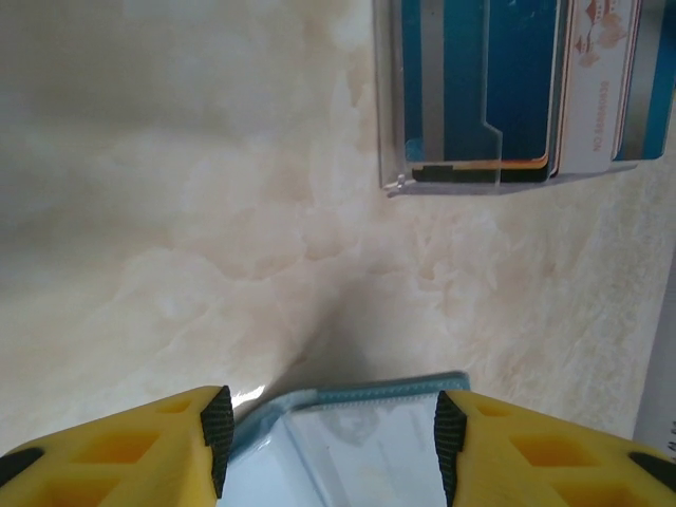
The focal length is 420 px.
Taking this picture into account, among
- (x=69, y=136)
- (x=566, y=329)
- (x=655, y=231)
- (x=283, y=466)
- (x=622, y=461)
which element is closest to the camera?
(x=622, y=461)

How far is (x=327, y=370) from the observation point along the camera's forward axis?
7.32 inches

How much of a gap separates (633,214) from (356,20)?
39.8 cm

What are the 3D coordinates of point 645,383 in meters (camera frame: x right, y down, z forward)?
(0.472, 0.190, 0.616)

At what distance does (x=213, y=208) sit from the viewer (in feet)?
0.453

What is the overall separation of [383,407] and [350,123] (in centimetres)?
11.4

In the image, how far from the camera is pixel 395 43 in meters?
0.172

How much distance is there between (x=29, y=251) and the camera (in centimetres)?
10.8

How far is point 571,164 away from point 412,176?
0.209ft

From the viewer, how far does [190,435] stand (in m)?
0.069

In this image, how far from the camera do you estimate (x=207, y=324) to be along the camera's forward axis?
14.5 centimetres

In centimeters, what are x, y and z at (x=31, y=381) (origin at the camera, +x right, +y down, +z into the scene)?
(-8.3, 3.5, 11.4)

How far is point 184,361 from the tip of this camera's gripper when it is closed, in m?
0.070

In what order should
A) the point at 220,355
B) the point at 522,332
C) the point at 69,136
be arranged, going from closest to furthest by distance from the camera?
the point at 69,136 → the point at 220,355 → the point at 522,332

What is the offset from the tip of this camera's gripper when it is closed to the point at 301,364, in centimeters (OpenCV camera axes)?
(-1.3, 1.1, 8.2)

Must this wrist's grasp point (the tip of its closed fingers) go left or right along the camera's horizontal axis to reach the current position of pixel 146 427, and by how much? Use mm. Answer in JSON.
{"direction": "left", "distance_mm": 32}

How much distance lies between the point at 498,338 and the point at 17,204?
0.272 m

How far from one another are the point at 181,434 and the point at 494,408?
0.057 metres

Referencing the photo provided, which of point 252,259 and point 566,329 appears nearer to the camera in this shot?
point 252,259

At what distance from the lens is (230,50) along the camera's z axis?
0.131 metres

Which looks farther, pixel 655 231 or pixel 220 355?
pixel 655 231

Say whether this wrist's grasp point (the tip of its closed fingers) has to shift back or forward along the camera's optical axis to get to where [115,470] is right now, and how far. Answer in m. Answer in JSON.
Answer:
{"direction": "back", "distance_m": 0.036}

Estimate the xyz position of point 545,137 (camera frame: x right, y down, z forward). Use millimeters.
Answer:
(78, -44, 151)

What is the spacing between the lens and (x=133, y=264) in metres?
0.125

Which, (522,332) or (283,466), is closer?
(283,466)

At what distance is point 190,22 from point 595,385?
508mm

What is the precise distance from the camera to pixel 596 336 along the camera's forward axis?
419 mm
